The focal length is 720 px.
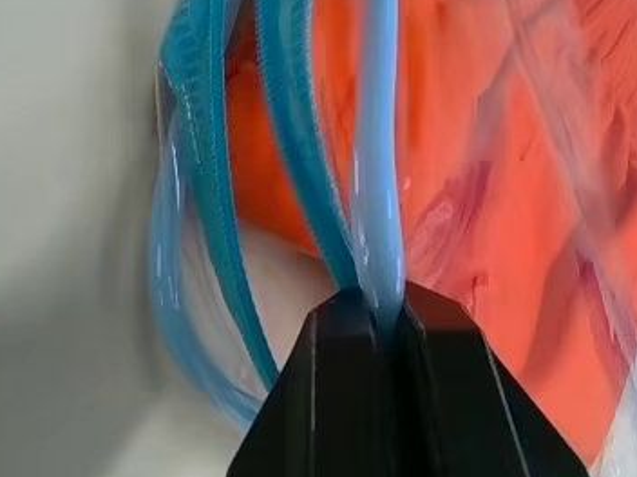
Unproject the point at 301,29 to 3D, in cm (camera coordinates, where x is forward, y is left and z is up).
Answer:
(9.5, 0.2, 2.8)

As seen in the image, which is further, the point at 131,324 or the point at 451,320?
the point at 131,324

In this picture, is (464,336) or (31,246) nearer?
(464,336)

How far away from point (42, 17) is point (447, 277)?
0.084 metres

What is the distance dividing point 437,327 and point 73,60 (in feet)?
0.239

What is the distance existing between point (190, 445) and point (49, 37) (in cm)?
6.8

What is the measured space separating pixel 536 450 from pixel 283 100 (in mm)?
53

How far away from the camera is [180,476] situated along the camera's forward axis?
0.113 m

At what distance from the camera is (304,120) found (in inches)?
3.61

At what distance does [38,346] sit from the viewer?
0.329 feet

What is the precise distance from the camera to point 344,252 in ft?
0.291

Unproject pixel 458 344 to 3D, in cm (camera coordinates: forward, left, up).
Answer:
(7.4, -1.4, -1.1)

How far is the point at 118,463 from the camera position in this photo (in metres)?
0.107

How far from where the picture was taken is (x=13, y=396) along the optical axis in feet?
0.317

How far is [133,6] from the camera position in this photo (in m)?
0.122

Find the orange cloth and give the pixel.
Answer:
(507, 177)

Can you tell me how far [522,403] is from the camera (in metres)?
0.069

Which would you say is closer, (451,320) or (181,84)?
(451,320)
